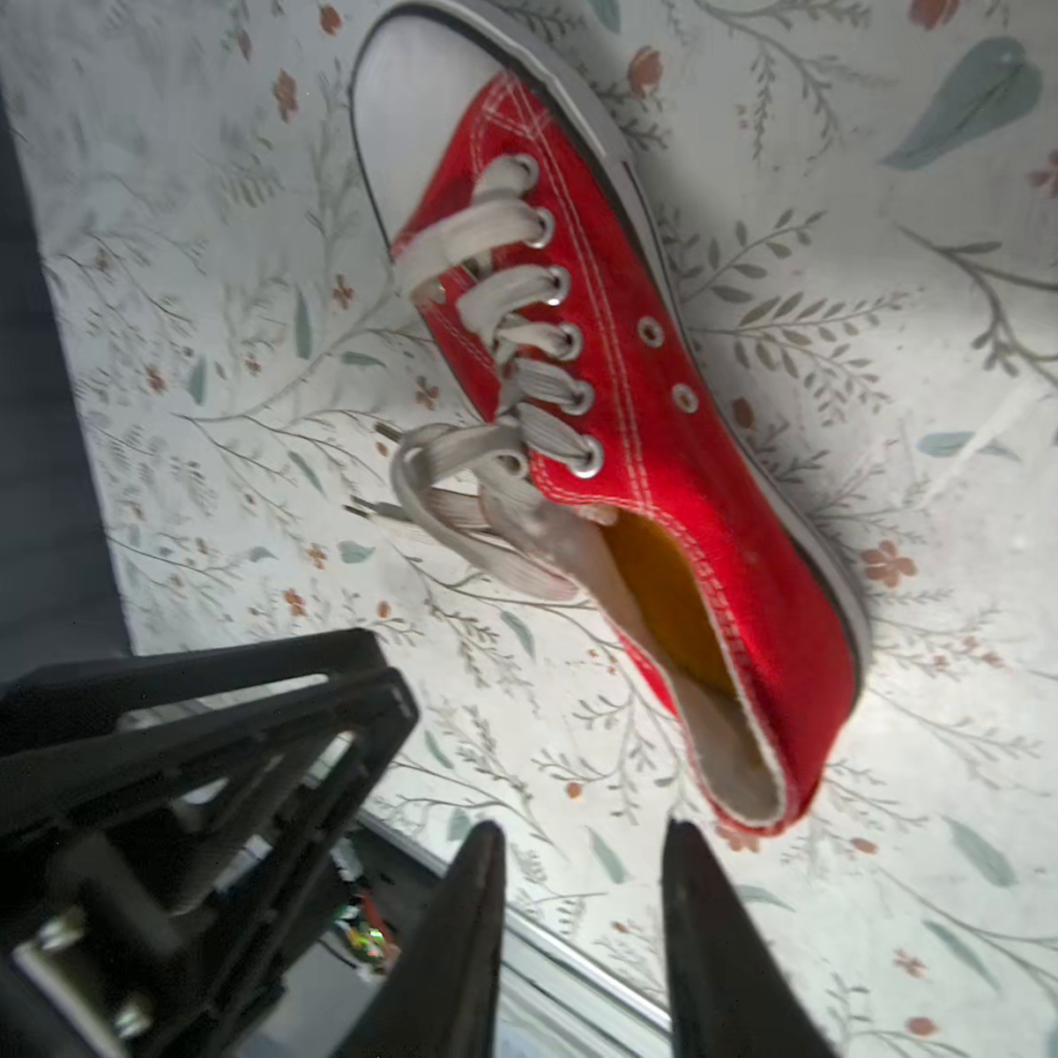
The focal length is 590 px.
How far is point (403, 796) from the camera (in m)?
0.358
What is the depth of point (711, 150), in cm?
17.8
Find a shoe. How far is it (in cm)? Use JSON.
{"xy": [582, 339], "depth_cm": 15.4}
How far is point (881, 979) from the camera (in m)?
0.222
